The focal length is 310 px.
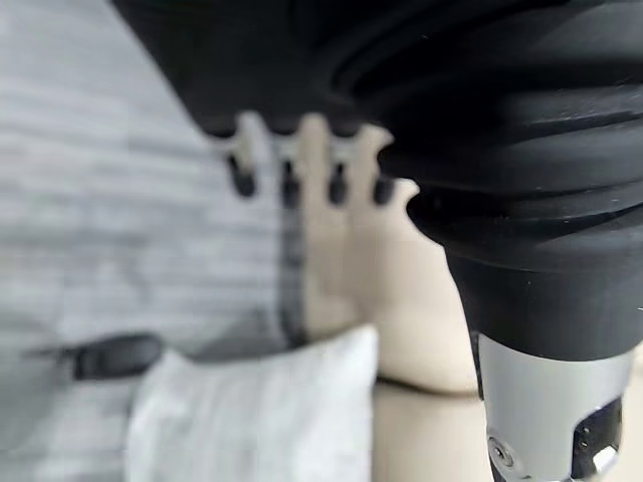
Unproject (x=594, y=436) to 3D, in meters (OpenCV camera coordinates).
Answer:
(0.076, 0.051, 0.089)

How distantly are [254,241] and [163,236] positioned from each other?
169 millimetres

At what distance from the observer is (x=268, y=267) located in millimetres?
660

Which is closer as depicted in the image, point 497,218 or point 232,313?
point 497,218

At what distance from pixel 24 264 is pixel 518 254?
2.252ft

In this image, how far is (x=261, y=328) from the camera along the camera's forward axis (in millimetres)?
625

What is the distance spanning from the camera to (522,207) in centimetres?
6.5

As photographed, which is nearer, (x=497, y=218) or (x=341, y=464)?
(x=497, y=218)

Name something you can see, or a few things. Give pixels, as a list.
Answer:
- white cushion (251, 421)

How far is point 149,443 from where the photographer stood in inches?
16.03

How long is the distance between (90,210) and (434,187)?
65.7 cm

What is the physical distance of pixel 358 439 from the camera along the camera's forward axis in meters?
0.344

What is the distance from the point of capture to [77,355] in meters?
0.490

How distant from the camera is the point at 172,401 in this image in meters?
0.421

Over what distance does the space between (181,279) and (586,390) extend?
2.002ft

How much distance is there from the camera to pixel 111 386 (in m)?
0.503

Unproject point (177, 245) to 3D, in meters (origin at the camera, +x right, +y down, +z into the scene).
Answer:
(-0.287, -0.026, 0.598)

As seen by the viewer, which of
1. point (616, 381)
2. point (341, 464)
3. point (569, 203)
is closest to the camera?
point (569, 203)
